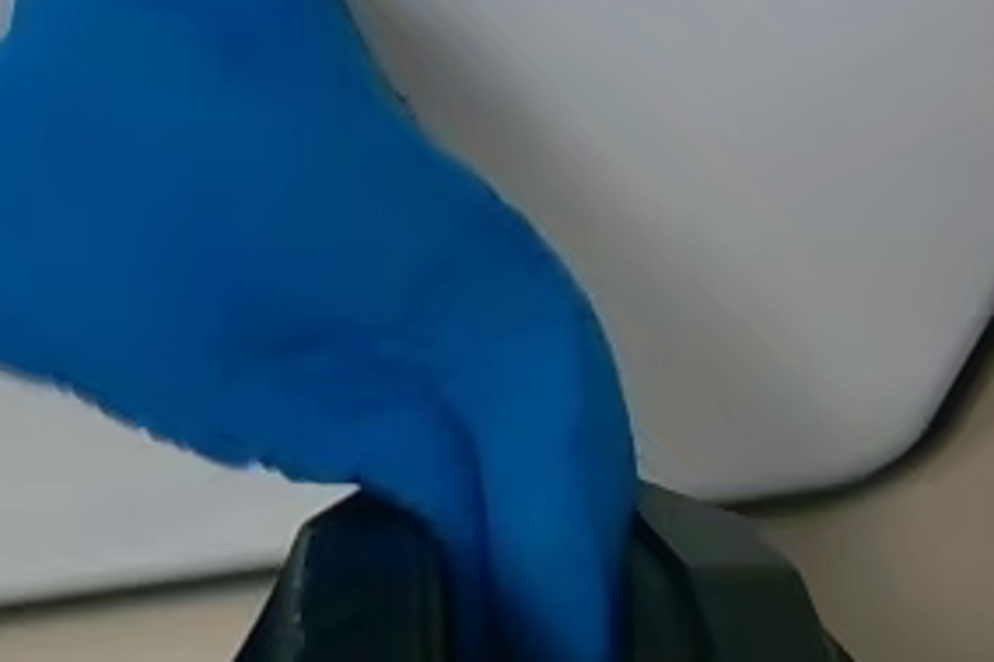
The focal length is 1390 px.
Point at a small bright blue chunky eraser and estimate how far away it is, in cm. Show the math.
Pixel: (176, 211)
Edges: (5, 38), (617, 571)
Apparent size = √((617 - 5)² + (571 - 38)²) = 812 px
Actual size ≈ 5.0 cm
Distance from the camera = focal length · actual size / apparent size = 1390 · 5.0 / 812 = 8.6 cm
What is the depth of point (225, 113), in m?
0.087
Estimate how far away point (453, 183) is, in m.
0.090
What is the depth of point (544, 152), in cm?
10.8
